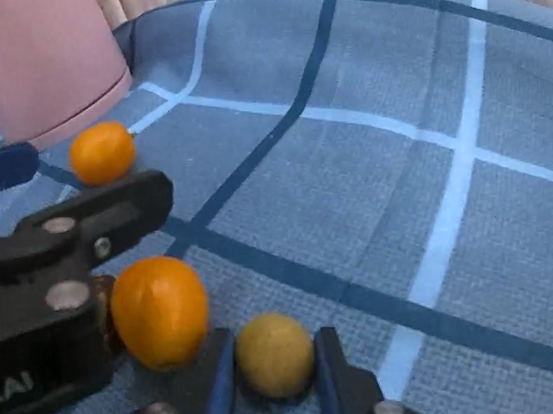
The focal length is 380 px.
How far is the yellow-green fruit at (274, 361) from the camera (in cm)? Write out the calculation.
Physical size ≈ 2.6 cm
Endpoints: (274, 313), (274, 397)
Size in pixels = 397 - 313 = 84 px
Depth = focal length * physical size / size in pixels = 380 * 2.6 / 84 = 11.8 cm
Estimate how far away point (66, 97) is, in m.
0.259
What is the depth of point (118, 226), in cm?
8.8
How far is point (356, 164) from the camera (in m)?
0.185
